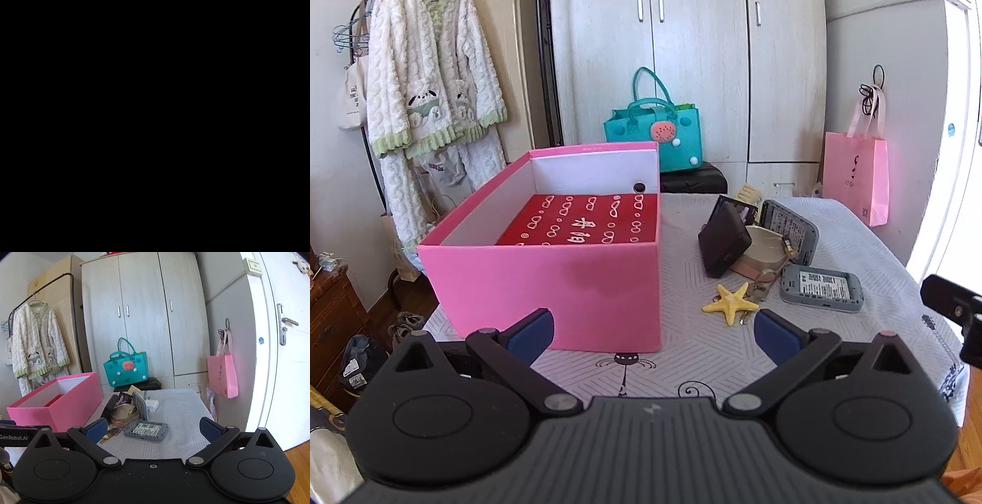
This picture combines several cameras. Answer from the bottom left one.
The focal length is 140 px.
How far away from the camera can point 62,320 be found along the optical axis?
43.87 inches

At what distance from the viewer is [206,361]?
1216 millimetres

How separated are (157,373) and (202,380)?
423mm

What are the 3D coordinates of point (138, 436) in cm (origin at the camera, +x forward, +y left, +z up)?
(29.7, 3.1, -10.8)

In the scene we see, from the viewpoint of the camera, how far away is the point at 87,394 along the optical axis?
394 millimetres

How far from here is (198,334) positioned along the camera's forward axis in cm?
113.9

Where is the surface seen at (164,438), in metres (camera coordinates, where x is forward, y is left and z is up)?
(0.287, -0.024, -0.107)

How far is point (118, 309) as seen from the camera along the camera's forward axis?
1039 mm

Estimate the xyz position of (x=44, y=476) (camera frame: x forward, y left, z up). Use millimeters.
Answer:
(36, 42, -35)

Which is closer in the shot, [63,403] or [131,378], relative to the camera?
[63,403]

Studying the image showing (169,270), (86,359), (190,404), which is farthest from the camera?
(86,359)

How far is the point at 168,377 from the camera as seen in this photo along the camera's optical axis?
1245 millimetres

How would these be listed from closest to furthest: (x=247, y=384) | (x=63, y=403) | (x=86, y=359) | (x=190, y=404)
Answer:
(x=63, y=403)
(x=190, y=404)
(x=247, y=384)
(x=86, y=359)

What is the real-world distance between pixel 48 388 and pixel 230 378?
909 mm

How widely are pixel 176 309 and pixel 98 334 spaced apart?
2.234ft

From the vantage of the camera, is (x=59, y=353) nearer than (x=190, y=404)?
No

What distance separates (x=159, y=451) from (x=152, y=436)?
41 mm

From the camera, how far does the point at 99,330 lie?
42.80 inches

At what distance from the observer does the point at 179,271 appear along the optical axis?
0.946m

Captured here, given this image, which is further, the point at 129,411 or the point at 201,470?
the point at 129,411

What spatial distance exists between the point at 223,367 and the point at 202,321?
1.738 feet

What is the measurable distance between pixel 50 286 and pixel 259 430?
1843 mm

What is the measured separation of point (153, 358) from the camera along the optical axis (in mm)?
1186
